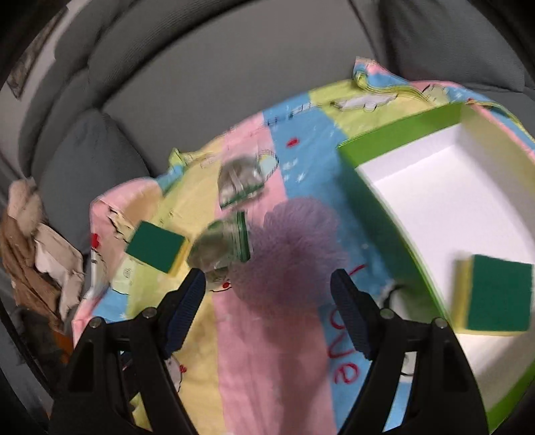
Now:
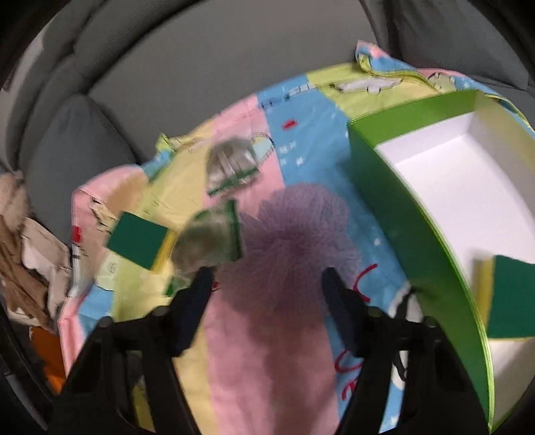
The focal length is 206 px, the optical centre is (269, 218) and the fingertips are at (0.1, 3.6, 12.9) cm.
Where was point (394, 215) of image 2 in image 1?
[380, 225]
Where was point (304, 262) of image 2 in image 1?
[300, 262]
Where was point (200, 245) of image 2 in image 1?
[213, 250]
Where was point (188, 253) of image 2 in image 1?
[203, 257]
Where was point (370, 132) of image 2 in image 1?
[357, 152]
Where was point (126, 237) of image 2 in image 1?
[144, 244]
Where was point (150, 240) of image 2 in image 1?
[167, 246]
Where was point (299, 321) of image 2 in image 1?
[297, 313]
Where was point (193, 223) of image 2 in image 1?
[207, 231]
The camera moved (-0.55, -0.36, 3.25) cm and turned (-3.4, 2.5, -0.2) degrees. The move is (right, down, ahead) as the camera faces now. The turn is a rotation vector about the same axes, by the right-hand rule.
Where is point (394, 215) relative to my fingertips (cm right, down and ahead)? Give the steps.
Match in image 1: (380, 225)
Lens distortion: too large to triangulate
Estimated depth: about 12.1 cm
Right of the camera: about 8.5 cm
Down from the camera: about -0.1 cm
Offset = (right, down, depth) - fingertips = (8.5, -0.1, 12.1) - (0.1, 3.6, 12.9) = (8.4, -3.7, -0.8) cm
Between the fingers? no
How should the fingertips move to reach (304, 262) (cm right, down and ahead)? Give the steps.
Match in image 1: (300, 262)
Lens distortion: too large to triangulate
Estimated depth: about 14.1 cm
Right of the camera = (x - centre x) * depth / focal length = (304 - 269) * 14.1 / 206 = 2.4 cm
Down from the camera = (y - centre y) * depth / focal length = (262 - 218) * 14.1 / 206 = 3.0 cm
Offset = (right, down, depth) - fingertips = (2.4, 3.0, 14.1) - (0.1, 3.6, 12.9) = (2.3, -0.6, 1.2) cm
Between the fingers? maybe
